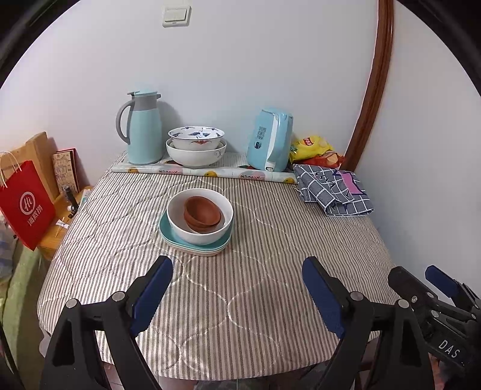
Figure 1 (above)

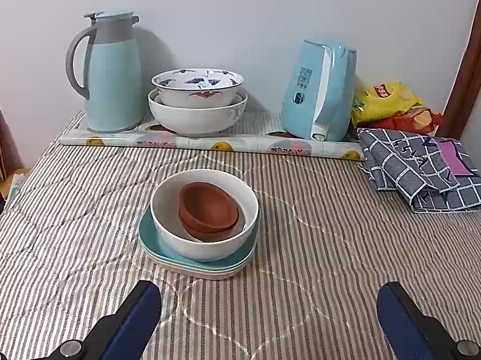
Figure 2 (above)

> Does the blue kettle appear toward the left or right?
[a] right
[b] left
[a] right
